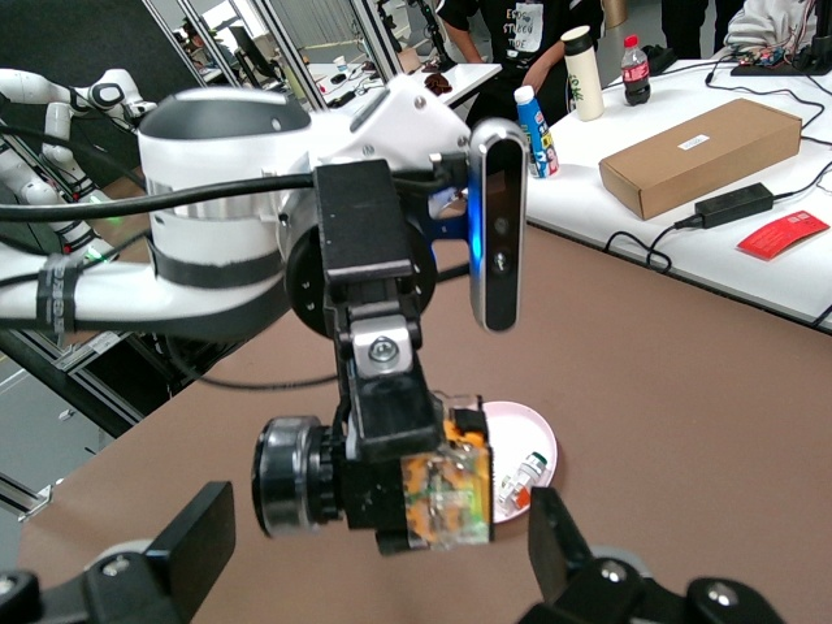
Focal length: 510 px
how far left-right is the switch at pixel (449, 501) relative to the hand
2.2 centimeters to the right
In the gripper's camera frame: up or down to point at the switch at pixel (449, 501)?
down
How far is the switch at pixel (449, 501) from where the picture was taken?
18.9 centimeters
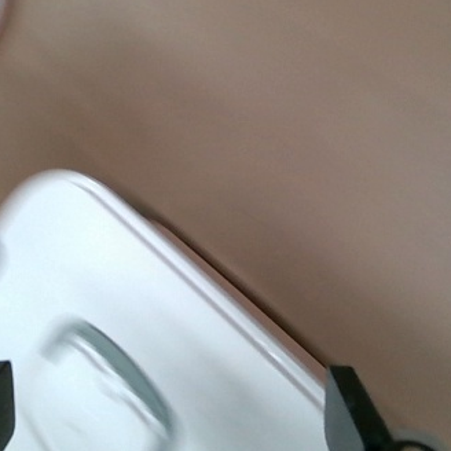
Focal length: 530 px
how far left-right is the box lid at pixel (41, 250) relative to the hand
11.4 centimeters to the left
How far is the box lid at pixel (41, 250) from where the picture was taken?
40.3 centimeters
